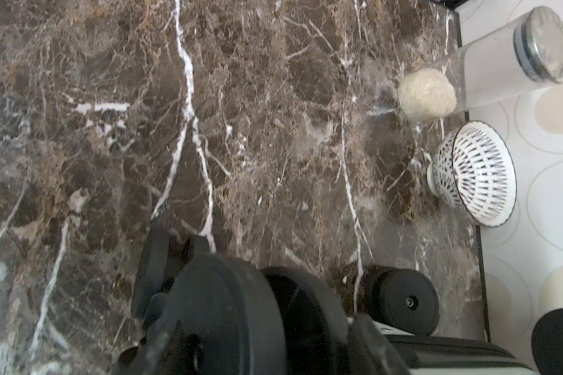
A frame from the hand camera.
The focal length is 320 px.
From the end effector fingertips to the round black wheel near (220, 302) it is 2 cm.
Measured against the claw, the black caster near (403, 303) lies right.
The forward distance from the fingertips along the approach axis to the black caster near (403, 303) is 16 cm.
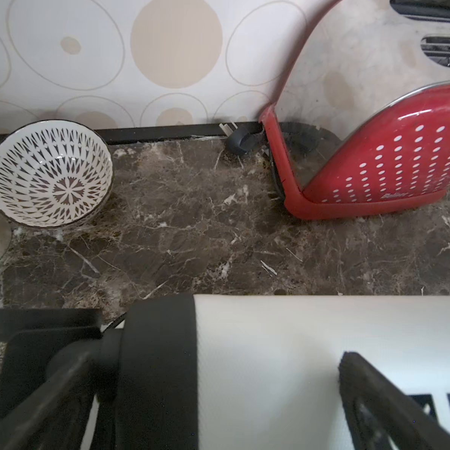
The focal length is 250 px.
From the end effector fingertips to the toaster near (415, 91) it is 25 cm.
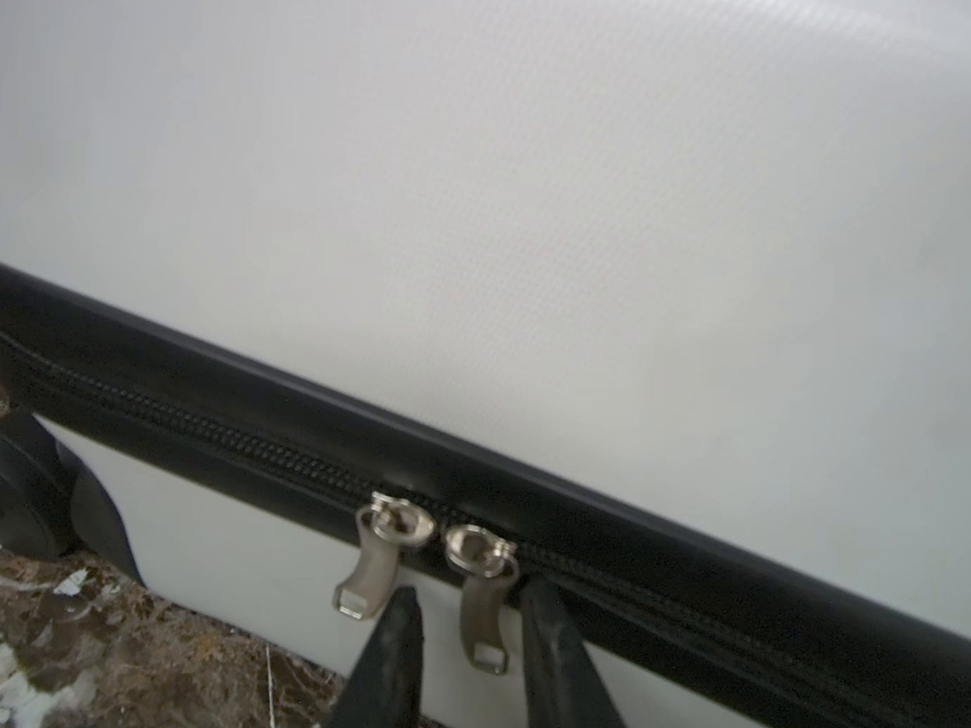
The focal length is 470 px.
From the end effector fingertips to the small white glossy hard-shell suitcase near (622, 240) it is 7 cm.
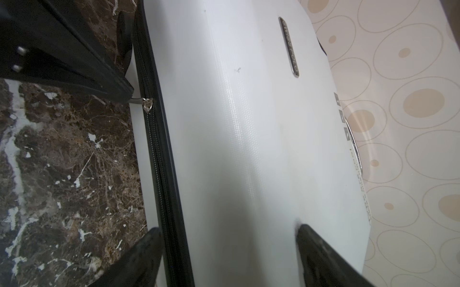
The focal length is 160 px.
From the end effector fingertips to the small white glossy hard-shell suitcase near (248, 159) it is 4 cm.
